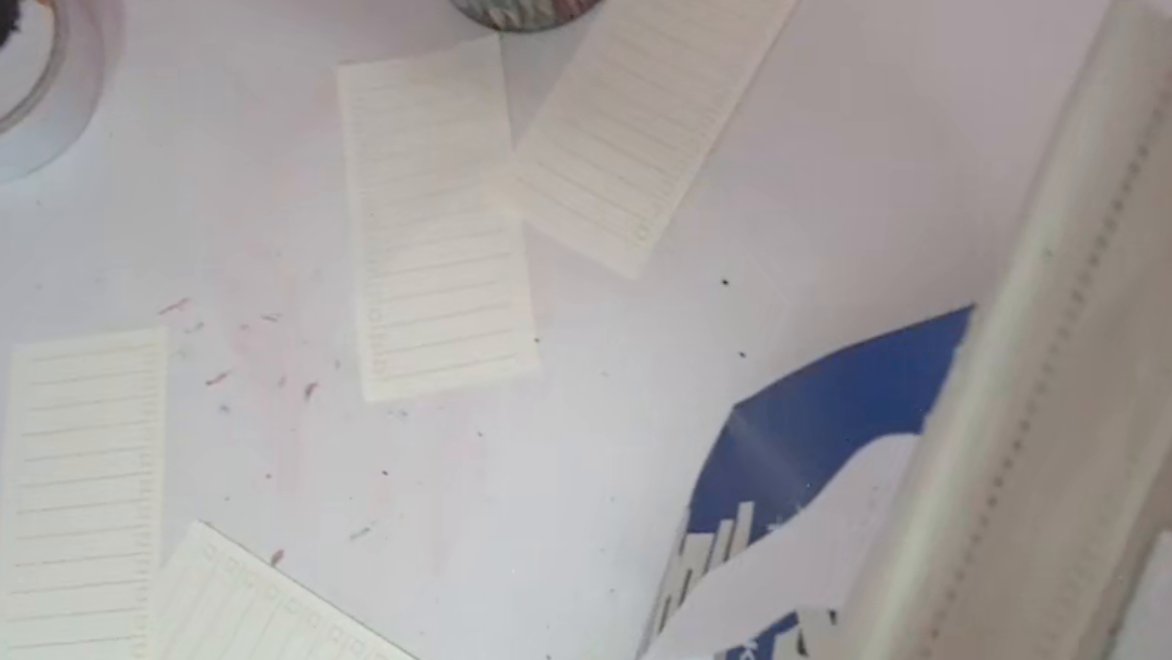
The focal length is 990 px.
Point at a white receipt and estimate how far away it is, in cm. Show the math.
Pixel: (430, 126)
Edge pixels: (412, 56), (451, 388)
Span in the image = √((451 − 412)² + (388 − 56)²) = 334 px
Actual span ≈ 13.9 cm
Distance = focal length × actual span ÷ span in the image = 990 × 13.9 ÷ 334 = 41.2 cm
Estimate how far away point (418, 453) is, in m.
0.383
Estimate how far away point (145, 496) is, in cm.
39.3
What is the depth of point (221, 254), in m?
0.414
